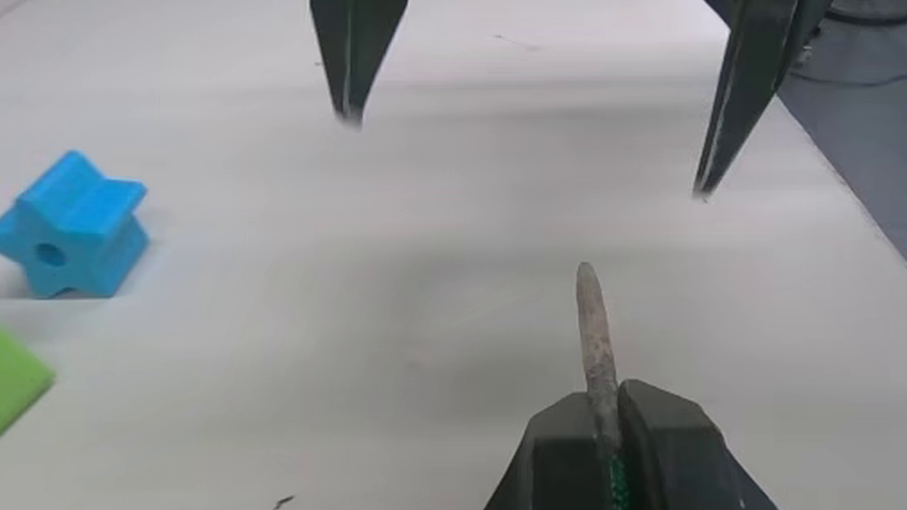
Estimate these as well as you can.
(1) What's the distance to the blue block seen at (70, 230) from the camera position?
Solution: 0.184 meters
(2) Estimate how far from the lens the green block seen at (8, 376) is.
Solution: 0.163 meters
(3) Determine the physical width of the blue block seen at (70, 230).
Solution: 0.038 meters
